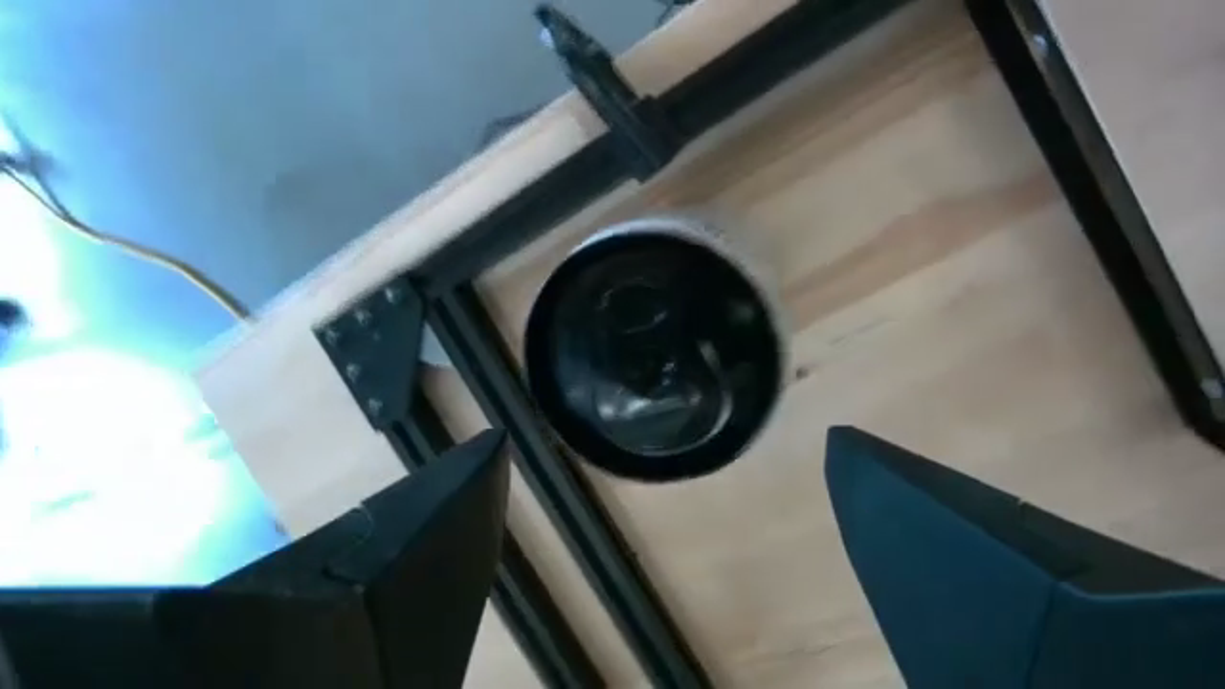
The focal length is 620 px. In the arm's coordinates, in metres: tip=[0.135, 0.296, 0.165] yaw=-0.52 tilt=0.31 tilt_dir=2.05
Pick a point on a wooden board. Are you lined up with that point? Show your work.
Wooden board: at (967, 353)
Where the gripper would land: (687, 432)
Offset right in the picture ≈ 0.092 m
Offset up in the picture ≈ -0.010 m (as if seen from straight overhead; perspective puts the point's pixel above the landing spot)
Picture right, in the arm's axes = (cos(yaw), sin(yaw)) = (cos(-0.52), sin(-0.52)) = (0.868, -0.497)
Picture up, in the arm's axes = (-sin(yaw), cos(yaw)) = (0.497, 0.868)
Move = offset right × picture right + offset up × picture up = 0.092 × (0.868, -0.497) + (-0.010) × (0.497, 0.868) = (0.075, -0.054) m
Goal = tip + move = (0.135, 0.296) + (0.075, -0.054) = (0.210, 0.242) m
Length of the move = √(0.075² + (-0.054)²) = 0.092 m
Lined up (within 0.02 m)? 0.092 ≥ 0.02, so no
